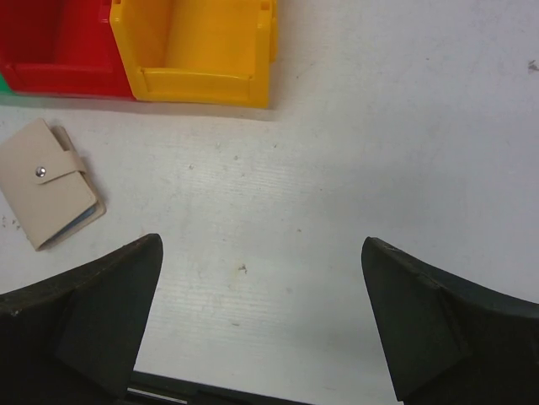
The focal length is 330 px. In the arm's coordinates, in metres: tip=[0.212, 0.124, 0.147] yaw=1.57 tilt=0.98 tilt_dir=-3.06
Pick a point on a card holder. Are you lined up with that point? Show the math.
Card holder: pixel (47, 187)
Where the gripper would land if lowered vertically: (284, 239)
Error right in the image ≈ -0.218 m
Error up in the image ≈ 0.048 m
Image right, in the arm's axes = (cos(yaw), sin(yaw)) = (cos(1.57), sin(1.57)) = (0.001, 1.000)
Image up, in the arm's axes = (-sin(yaw), cos(yaw)) = (-1.000, 0.001)
Move = error right × image right + error up × image up = -0.218 × (0.001, 1.000) + 0.048 × (-1.000, 0.001) = (-0.048, -0.218) m
New position = tip + move = (0.212, 0.124) + (-0.048, -0.218) = (0.164, -0.094) m
Length of the move = √((-0.048)² + (-0.218)²) = 0.223 m
Lined up (within 0.02 m)? 0.223 ≥ 0.02, so no
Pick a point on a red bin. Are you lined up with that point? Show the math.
Red bin: pixel (59, 50)
Where the gripper would land if lowered vertically: (284, 239)
Error right in the image ≈ -0.226 m
Error up in the image ≈ 0.190 m
Image right, in the arm's axes = (cos(yaw), sin(yaw)) = (cos(1.57), sin(1.57)) = (0.001, 1.000)
Image up, in the arm's axes = (-sin(yaw), cos(yaw)) = (-1.000, 0.001)
Move = error right × image right + error up × image up = -0.226 × (0.001, 1.000) + 0.190 × (-1.000, 0.001) = (-0.190, -0.226) m
New position = tip + move = (0.212, 0.124) + (-0.190, -0.226) = (0.022, -0.102) m
Length of the move = √((-0.190)² + (-0.226)²) = 0.295 m
Lined up (within 0.02 m)? 0.295 ≥ 0.02, so no
